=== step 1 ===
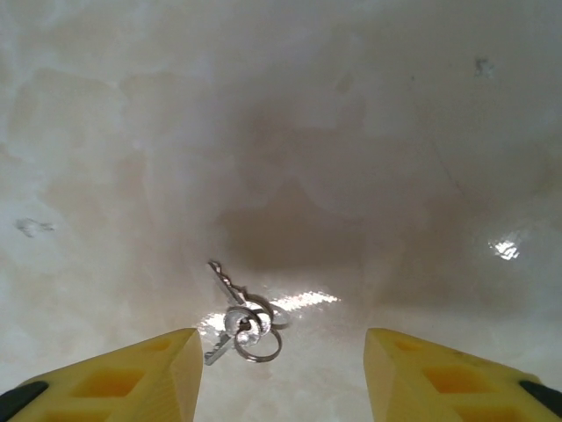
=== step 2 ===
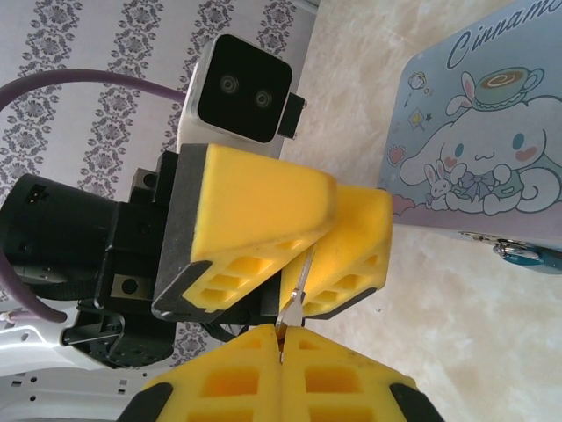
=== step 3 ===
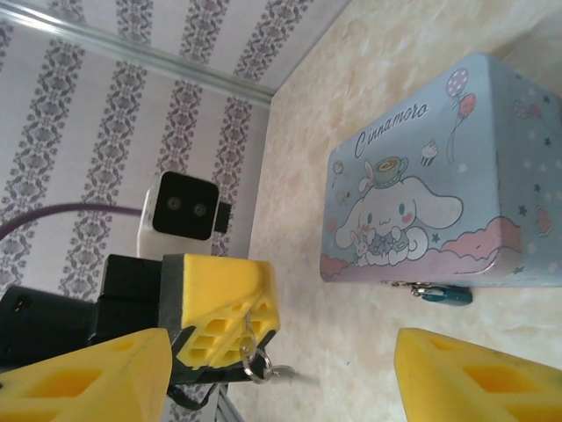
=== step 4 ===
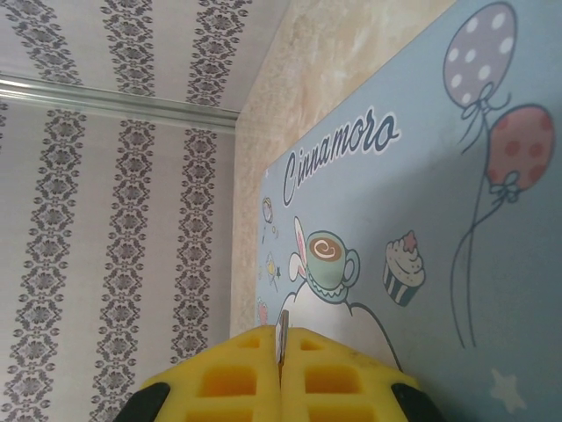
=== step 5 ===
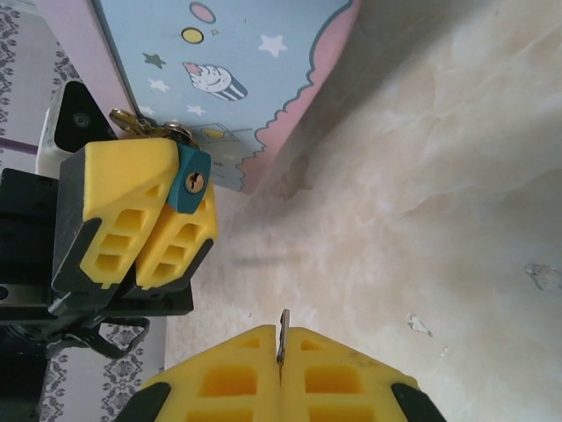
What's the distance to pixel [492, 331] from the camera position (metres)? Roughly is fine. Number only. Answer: 0.11
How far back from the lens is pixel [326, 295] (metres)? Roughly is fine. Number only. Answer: 0.19
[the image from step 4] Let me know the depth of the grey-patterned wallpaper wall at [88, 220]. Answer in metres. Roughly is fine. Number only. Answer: 0.67
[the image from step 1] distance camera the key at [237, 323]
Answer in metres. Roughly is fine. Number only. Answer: 0.12
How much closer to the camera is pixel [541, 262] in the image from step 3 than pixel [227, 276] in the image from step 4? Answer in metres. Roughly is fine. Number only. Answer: 0.56
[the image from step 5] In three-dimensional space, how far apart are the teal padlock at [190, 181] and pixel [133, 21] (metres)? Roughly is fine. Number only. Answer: 0.06
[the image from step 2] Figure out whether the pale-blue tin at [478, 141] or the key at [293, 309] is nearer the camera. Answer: key
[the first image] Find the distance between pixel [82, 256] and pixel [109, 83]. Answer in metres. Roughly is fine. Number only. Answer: 0.06
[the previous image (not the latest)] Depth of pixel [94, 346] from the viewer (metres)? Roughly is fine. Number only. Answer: 0.63
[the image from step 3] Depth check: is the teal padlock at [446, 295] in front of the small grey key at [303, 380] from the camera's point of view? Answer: yes
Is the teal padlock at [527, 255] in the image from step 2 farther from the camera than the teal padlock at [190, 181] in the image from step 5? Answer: yes
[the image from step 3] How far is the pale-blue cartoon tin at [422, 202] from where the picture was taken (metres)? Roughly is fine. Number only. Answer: 0.21
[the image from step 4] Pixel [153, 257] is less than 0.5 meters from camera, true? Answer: no
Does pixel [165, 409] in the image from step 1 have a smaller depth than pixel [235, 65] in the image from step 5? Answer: yes
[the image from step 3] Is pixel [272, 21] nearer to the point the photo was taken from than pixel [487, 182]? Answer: no
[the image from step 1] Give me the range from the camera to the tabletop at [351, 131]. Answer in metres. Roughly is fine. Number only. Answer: 0.09
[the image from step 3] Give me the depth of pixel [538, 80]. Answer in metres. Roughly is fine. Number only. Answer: 0.24
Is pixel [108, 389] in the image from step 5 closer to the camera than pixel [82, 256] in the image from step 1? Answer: no
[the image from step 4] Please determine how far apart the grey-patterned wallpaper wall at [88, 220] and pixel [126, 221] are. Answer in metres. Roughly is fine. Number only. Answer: 0.07
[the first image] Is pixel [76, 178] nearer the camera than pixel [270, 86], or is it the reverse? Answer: pixel [270, 86]
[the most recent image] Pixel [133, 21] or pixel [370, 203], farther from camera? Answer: pixel [370, 203]
